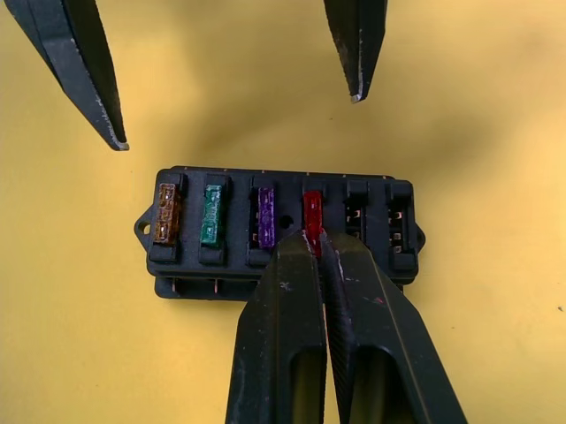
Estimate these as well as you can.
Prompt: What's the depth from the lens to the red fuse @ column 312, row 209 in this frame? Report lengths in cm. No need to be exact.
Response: 11cm

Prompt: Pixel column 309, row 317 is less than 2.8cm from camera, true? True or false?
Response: False

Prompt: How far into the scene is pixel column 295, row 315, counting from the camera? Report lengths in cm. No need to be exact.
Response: 6cm

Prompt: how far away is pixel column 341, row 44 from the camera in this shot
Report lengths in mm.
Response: 108mm

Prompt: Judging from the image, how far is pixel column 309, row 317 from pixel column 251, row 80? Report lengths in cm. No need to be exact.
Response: 12cm

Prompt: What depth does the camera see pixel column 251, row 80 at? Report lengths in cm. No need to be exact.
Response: 16cm

